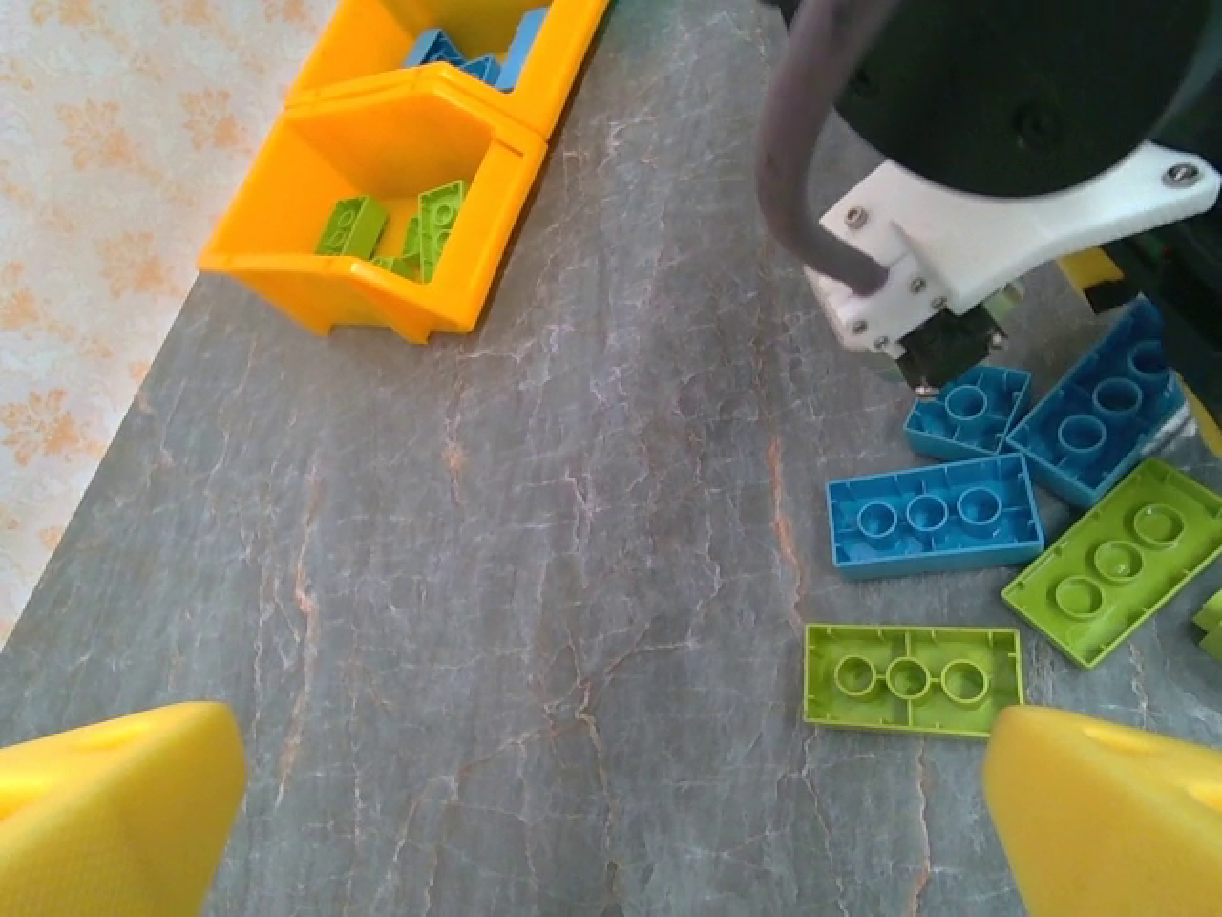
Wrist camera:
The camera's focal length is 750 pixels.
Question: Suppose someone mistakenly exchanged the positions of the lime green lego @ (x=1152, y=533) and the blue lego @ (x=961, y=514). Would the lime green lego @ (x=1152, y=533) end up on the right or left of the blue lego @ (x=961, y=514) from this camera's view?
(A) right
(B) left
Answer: B

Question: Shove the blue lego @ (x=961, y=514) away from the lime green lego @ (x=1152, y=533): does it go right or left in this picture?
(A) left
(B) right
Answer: A

